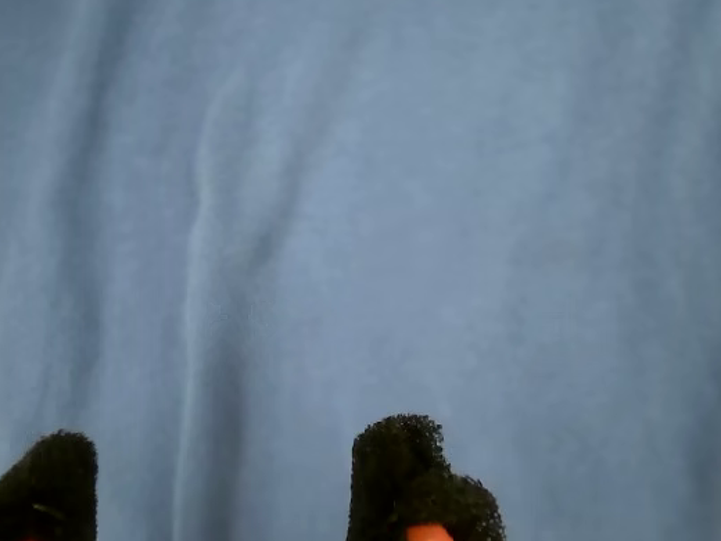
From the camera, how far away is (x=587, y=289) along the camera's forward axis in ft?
0.551

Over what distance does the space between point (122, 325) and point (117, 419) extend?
37mm

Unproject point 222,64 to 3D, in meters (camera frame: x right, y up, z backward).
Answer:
(-0.054, 0.081, -0.184)

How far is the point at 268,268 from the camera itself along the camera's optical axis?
0.582ft

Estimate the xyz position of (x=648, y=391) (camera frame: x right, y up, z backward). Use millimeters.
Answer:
(95, -40, -165)

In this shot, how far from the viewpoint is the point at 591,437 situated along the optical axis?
0.166 meters

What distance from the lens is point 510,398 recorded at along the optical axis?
0.553ft

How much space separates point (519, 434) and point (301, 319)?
0.086 metres

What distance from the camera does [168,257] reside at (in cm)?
18.2

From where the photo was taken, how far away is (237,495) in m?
0.175

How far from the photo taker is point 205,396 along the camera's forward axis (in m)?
0.178

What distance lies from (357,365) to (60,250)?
12.9 cm

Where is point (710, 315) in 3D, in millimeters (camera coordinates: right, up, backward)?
(115, -15, -164)

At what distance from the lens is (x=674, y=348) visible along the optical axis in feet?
0.540

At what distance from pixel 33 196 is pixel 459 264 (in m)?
0.173

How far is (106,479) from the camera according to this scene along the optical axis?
0.180 metres

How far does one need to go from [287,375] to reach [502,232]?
0.094 meters

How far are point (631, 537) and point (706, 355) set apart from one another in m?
0.065
